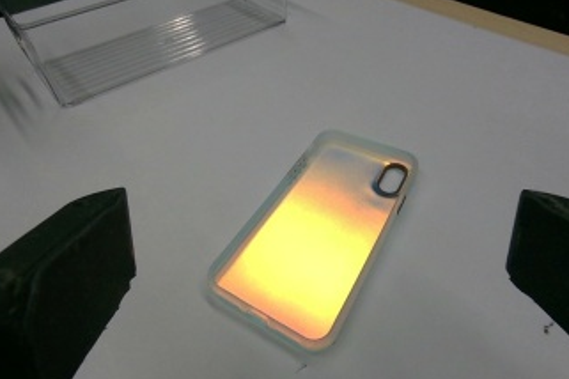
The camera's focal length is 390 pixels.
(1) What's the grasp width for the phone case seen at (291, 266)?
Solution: roughly 7.4 cm
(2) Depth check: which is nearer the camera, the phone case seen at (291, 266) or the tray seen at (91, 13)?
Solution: The phone case is the nearer one.
